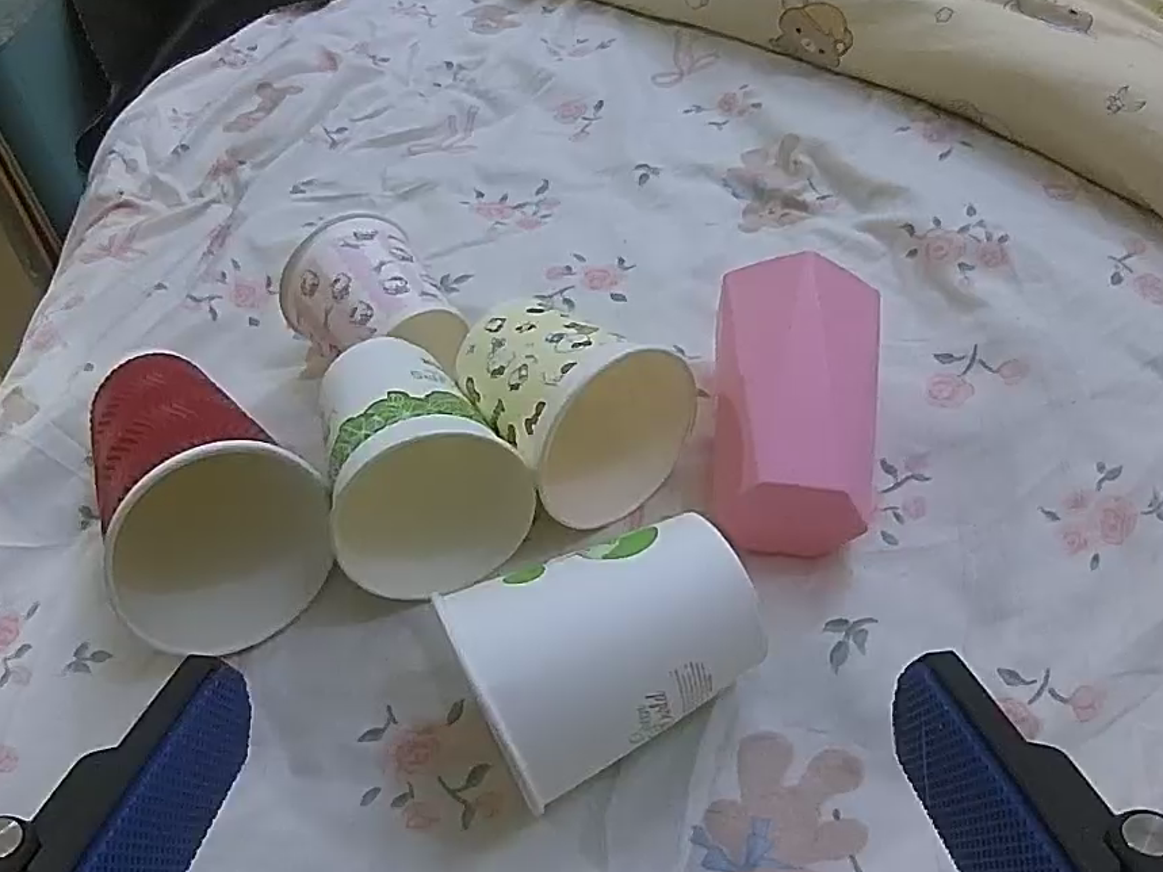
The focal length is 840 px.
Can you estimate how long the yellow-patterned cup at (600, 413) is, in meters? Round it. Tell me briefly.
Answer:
Tip to tip, the yellow-patterned cup at (600, 413) measures about 0.08 m.
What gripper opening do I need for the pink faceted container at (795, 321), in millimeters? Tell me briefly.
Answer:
The true width of the pink faceted container at (795, 321) is 56 mm.
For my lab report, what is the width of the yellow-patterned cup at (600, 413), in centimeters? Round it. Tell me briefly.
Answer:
A grasp on the yellow-patterned cup at (600, 413) requires a jaw opening of about 6 cm.
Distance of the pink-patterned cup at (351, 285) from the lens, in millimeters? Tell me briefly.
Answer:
In this image, the depth of the pink-patterned cup at (351, 285) is roughly 333 mm.
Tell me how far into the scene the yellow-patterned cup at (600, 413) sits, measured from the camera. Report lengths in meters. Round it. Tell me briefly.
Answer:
From where the picture was taken, the yellow-patterned cup at (600, 413) is about 0.28 m away.
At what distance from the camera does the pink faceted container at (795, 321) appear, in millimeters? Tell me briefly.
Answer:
The distance between the lens and the pink faceted container at (795, 321) is 285 mm.
